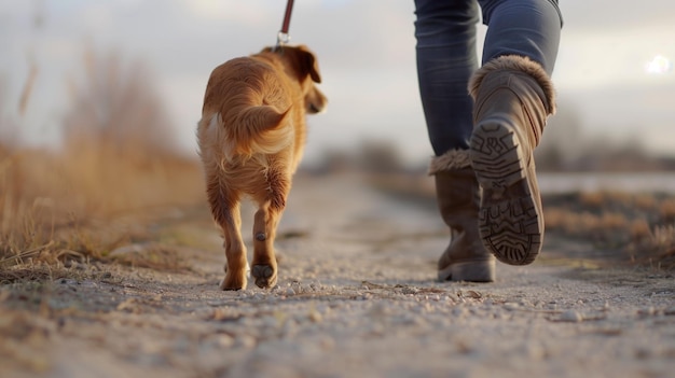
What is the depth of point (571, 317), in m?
1.71
